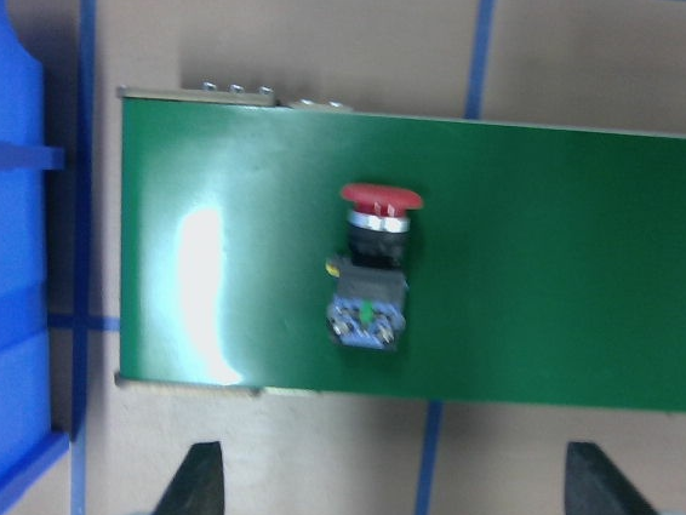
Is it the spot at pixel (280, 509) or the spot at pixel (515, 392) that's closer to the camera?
the spot at pixel (515, 392)

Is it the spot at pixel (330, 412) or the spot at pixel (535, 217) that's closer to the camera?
the spot at pixel (535, 217)

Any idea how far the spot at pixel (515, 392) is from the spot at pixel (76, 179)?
29.7 centimeters

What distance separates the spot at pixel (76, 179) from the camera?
36.2 centimeters

